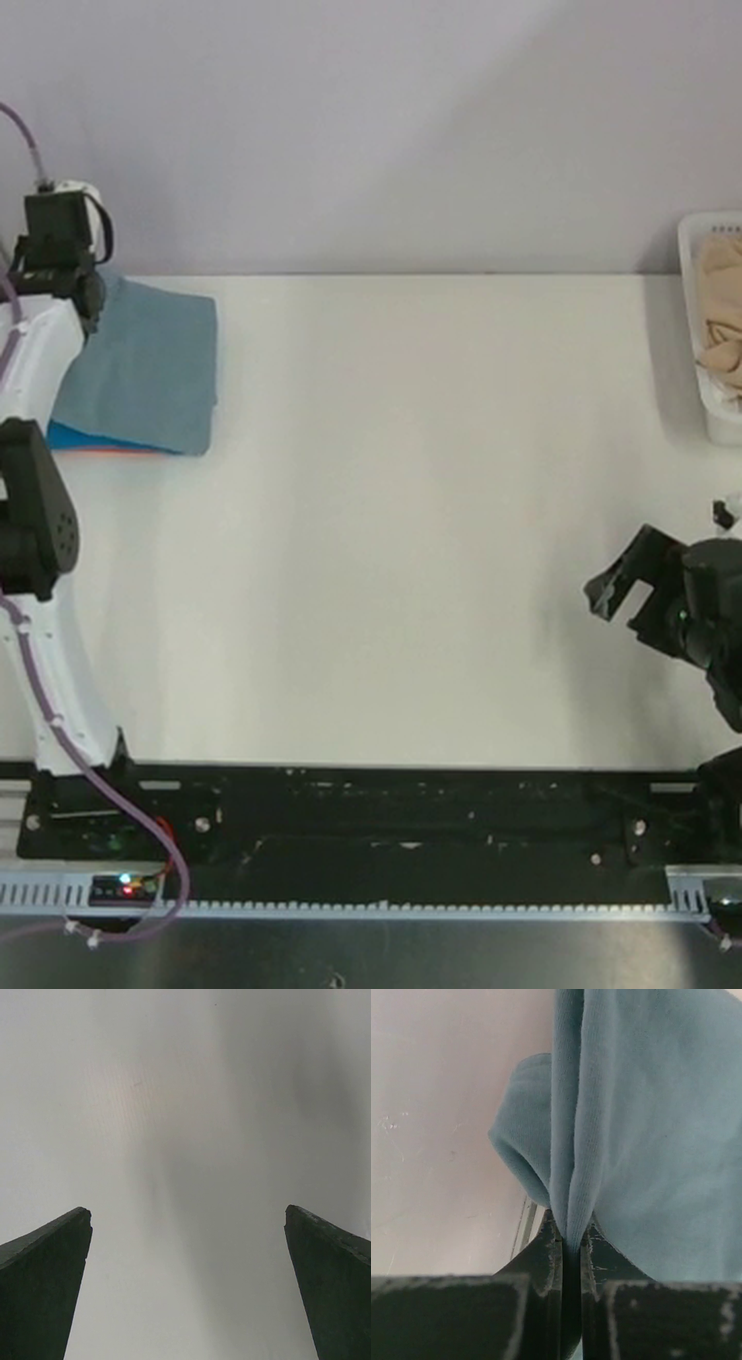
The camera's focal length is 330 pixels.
point x=501, y=1192 observed depth:
0.377 m
point x=579, y=1077-to-point x=499, y=1061 depth gap:
0.215 m
point x=379, y=1009 range from camera:
0.222 m
